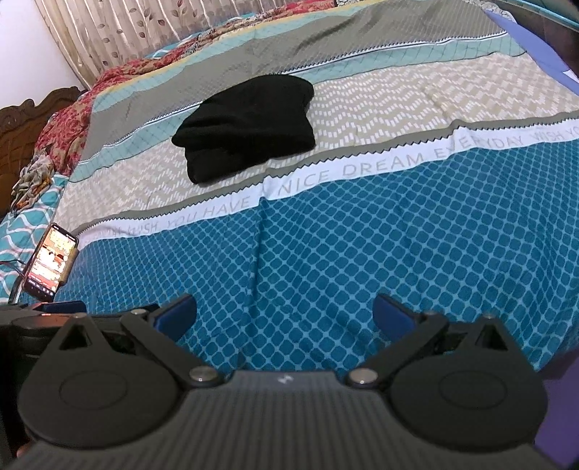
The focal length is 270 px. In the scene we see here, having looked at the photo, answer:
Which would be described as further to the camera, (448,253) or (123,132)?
(123,132)

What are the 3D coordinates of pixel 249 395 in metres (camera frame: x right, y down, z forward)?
(-0.007, 0.034, 0.050)

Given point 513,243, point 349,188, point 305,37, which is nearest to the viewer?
point 513,243

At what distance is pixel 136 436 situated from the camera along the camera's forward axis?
0.03 meters

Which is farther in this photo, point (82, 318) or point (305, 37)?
point (305, 37)

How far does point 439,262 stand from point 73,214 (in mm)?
727

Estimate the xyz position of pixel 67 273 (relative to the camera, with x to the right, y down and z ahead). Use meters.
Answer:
(-0.395, 0.068, 0.371)

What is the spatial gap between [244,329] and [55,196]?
0.86 metres

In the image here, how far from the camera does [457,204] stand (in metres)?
0.20

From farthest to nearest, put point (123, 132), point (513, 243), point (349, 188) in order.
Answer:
point (123, 132), point (349, 188), point (513, 243)

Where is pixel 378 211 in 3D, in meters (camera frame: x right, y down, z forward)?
(0.081, -0.021, 0.223)

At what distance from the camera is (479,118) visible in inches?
9.68

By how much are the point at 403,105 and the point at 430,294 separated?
0.912 ft

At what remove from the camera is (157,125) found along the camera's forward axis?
589 millimetres

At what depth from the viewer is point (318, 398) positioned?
0.161ft

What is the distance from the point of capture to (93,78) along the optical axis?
106.9 centimetres

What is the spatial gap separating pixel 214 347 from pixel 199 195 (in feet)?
0.73

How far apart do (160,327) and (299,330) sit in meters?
0.12

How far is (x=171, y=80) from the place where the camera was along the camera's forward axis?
647 mm

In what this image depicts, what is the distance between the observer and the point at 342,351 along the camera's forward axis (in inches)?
6.64

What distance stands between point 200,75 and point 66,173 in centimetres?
58.7

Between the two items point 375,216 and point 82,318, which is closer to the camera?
point 82,318

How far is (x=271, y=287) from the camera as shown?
222 mm
